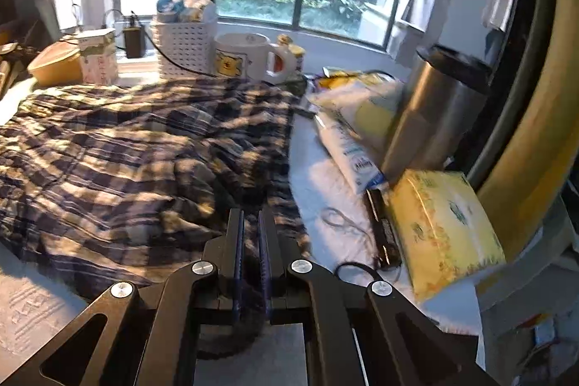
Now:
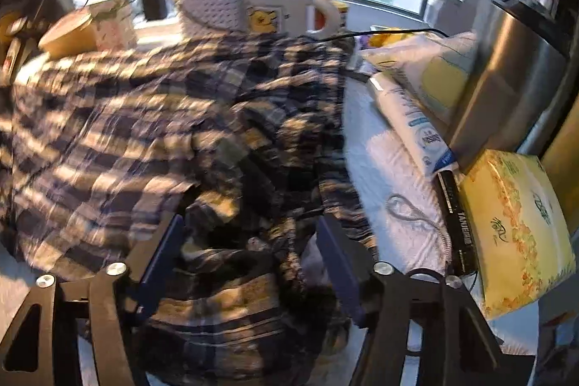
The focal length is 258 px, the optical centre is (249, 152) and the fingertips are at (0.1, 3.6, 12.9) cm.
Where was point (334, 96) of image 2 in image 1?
[283, 133]
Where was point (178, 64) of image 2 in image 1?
[158, 103]
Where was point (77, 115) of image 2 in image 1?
[75, 140]
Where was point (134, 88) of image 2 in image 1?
[122, 121]
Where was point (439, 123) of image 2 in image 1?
[374, 151]
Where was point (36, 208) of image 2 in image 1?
[51, 212]
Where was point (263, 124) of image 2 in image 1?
[226, 155]
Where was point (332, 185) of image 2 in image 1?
[278, 201]
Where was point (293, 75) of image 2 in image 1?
[251, 115]
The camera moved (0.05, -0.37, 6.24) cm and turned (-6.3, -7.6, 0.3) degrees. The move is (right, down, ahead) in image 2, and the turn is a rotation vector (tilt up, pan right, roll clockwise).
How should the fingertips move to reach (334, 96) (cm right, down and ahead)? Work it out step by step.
Same point in image 1: (283, 133)
Lens distortion: too large to triangulate
Estimated depth: about 21.9 cm
Right of the camera: about 7.7 cm
Down from the camera: about -5.1 cm
From the fingertips = (right, down, depth) - fingertips = (7.7, -5.1, 21.9) - (0.1, 3.6, 12.9) = (7.6, -8.7, 9.0) cm
Between the fingers? no
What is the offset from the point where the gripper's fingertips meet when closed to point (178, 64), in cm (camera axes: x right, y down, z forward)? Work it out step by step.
Same point in image 1: (158, 103)
Lens distortion: too large to triangulate
Estimated depth: about 26.5 cm
Right of the camera: about -7.8 cm
Down from the camera: about -9.7 cm
From the fingertips = (right, down, depth) - fingertips = (-7.8, -9.7, 26.5) - (0.1, 3.6, 12.9) = (-7.9, -13.3, 13.6) cm
Between the fingers? no
